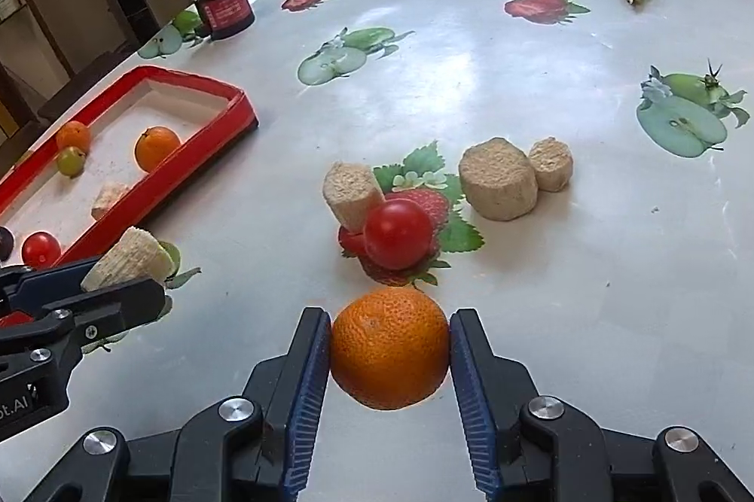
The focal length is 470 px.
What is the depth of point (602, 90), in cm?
27.3
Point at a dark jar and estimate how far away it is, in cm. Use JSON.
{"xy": [221, 1], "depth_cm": 44.8}
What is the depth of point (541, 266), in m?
0.201
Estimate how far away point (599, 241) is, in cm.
20.2
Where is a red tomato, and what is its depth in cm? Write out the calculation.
Position in the image: (397, 232)
Edge pixels: (392, 270), (404, 199)
Size in pixels = sqrt((404 - 392)**2 + (270 - 199)**2) = 72 px
Real size ~ 3.2 cm
Depth = focal length * real size / size in pixels = 470 * 3.2 / 72 = 20.9 cm
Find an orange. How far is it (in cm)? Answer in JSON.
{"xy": [389, 351], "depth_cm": 11.0}
